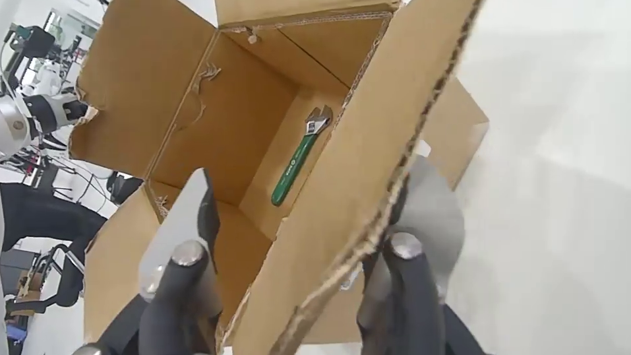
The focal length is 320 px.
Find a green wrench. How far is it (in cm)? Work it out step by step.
Position in the image: (300, 157)
Opposite edges: (270, 202), (326, 106)
Apparent span = √((326 - 270)² + (202 - 106)²) = 111 px
Physical span ≈ 15.1 cm
Depth = focal length × physical span / apparent span = 320 × 15.1 / 111 = 43.5 cm
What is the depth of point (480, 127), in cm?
26.6
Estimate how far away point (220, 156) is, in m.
0.442
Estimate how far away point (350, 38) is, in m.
0.254
